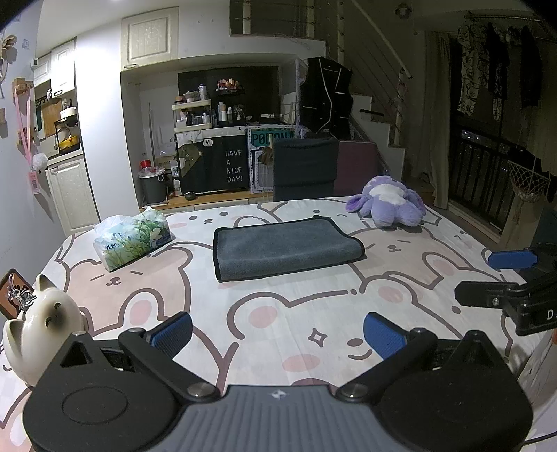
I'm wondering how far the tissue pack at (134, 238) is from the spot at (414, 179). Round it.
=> About 318 cm.
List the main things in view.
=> Table, dark cloth, purple cloth, green-and-white pack, black chair, cabinets, shelf with bottles, hanging clothes, gripper fingers.
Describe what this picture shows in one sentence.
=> A black-and-blue gripper reaches over a table with a patterned white cover, which holds a dark folded cloth, a bunched purple cloth and a green-and-white soft pack, in a home with a kitchen area behind.
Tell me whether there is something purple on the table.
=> Yes, there is a bunched purple cloth on it.
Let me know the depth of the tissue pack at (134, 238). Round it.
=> Roughly 50 cm.
